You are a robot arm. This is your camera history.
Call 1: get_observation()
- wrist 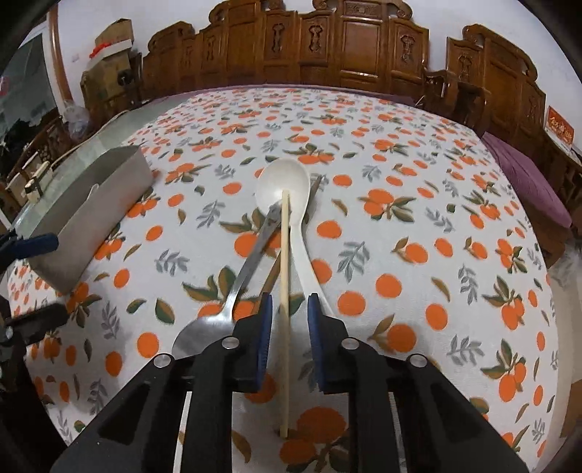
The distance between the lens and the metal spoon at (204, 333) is 13.5 centimeters.
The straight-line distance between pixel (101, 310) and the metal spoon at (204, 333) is 11.4 centimeters.
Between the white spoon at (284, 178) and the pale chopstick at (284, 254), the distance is 7.3 centimeters.
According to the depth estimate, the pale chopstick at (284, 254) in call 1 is 16.6 centimeters from the camera.
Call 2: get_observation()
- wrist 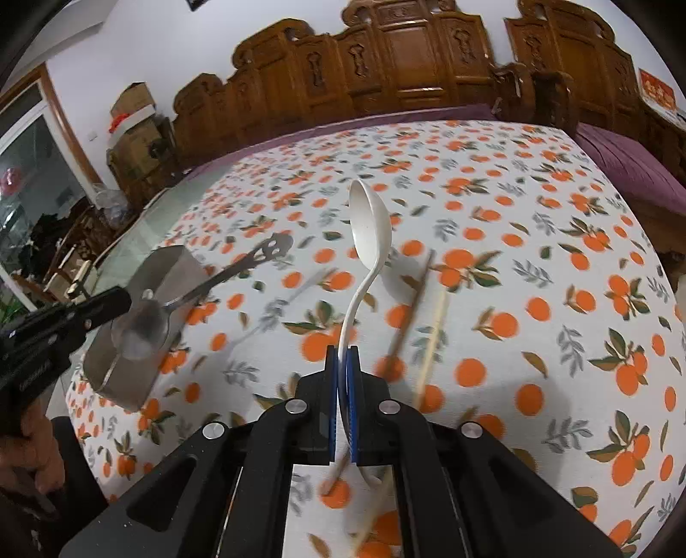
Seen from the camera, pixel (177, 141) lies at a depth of 152.8 centimeters.
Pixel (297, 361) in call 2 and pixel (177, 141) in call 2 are 218.8 centimeters apart.
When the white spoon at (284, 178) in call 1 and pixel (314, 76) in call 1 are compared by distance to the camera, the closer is the white spoon at (284, 178) in call 1.
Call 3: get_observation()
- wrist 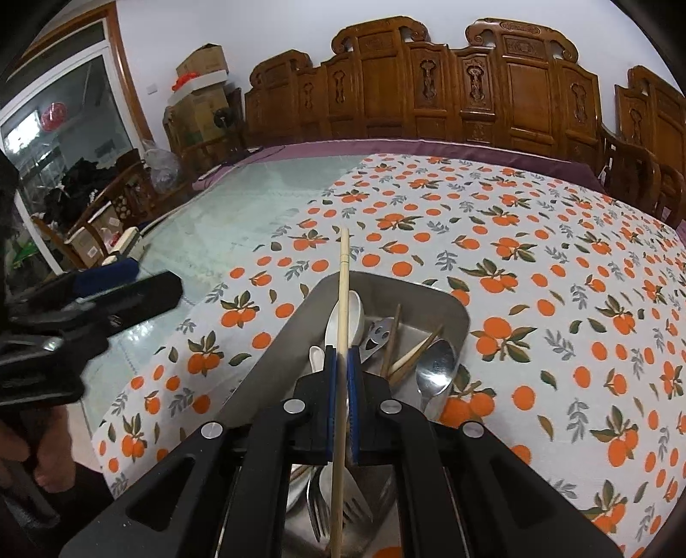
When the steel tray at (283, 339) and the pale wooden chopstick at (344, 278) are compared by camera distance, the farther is the steel tray.
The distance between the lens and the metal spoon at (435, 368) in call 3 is 17.8 centimeters.
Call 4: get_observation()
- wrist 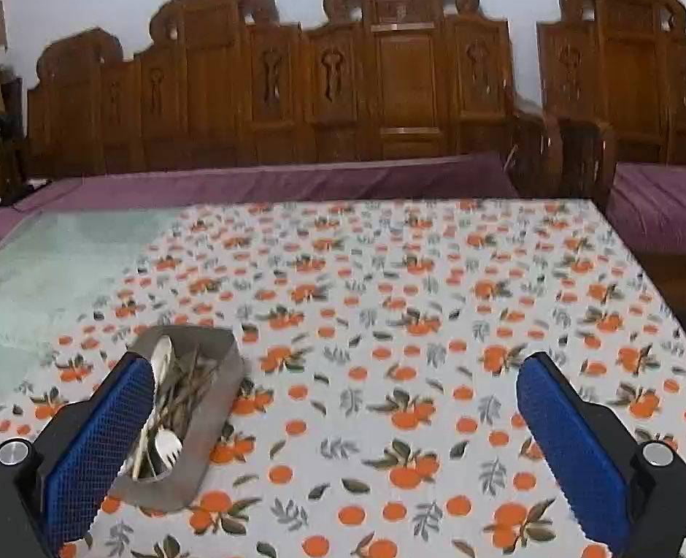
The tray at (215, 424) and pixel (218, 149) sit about 132.9 centimeters from each other.
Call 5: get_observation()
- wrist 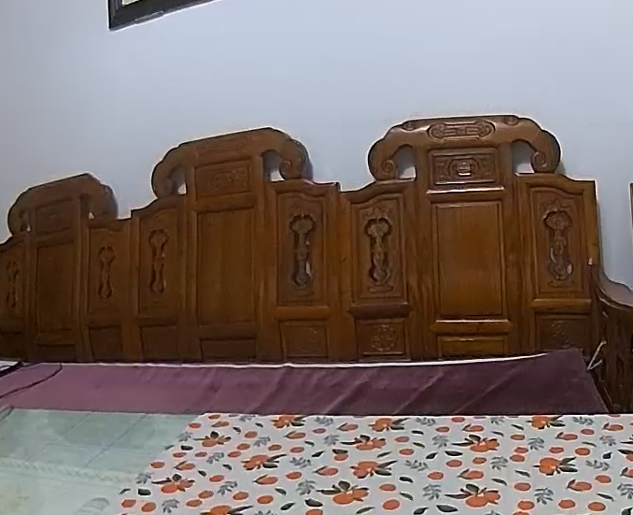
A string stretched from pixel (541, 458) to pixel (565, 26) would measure 123.3 centimeters.
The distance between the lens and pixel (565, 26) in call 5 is 141.2 centimeters.
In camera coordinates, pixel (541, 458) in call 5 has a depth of 69.5 centimeters.
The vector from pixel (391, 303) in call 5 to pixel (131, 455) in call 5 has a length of 87.3 centimeters.
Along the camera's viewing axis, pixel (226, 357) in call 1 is 7.0 centimeters out.
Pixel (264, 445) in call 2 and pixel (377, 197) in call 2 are 13.0 centimeters apart.
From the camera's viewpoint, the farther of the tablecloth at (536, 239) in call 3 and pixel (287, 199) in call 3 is pixel (287, 199) in call 3.
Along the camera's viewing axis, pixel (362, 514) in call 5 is 62.2 centimeters out.
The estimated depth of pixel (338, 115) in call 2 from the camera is 107.1 centimeters.
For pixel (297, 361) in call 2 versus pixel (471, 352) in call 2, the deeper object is pixel (297, 361) in call 2.
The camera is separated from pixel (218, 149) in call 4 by 154.0 centimeters.
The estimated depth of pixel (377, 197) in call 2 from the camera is 14.1 centimeters.
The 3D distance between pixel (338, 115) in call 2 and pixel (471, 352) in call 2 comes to 127.0 centimeters.
